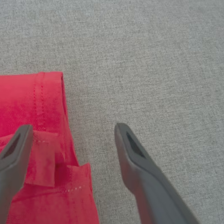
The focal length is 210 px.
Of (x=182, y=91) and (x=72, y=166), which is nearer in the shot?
(x=72, y=166)

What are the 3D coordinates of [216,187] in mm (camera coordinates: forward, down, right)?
(159, 55, 75)

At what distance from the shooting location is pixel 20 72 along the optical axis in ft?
0.517

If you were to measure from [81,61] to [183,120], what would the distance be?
0.307 feet

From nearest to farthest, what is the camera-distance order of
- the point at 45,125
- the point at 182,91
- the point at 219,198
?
1. the point at 45,125
2. the point at 219,198
3. the point at 182,91

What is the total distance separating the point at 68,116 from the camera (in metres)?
0.153

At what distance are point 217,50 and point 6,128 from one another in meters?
0.193

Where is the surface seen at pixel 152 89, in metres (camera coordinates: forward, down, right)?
(0.176, -0.018, 0.032)

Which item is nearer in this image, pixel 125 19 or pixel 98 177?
pixel 98 177

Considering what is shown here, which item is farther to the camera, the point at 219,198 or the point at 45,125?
the point at 219,198

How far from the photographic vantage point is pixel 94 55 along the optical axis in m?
0.177

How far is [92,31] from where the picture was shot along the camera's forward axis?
7.37 inches

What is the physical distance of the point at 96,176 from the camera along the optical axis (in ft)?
0.469

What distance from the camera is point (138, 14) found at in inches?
8.11

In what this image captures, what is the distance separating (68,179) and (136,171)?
5.7 centimetres

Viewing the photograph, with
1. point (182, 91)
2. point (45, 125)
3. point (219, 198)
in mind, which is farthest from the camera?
point (182, 91)

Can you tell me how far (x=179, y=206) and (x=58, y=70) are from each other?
133mm

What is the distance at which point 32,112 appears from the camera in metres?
0.127

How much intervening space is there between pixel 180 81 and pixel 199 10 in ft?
0.298

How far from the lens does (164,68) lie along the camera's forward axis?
186 millimetres

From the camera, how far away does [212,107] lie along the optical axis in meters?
0.181

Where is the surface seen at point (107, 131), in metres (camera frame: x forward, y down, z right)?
(0.156, 0.014, -0.003)

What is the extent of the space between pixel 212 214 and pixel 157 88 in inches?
3.97
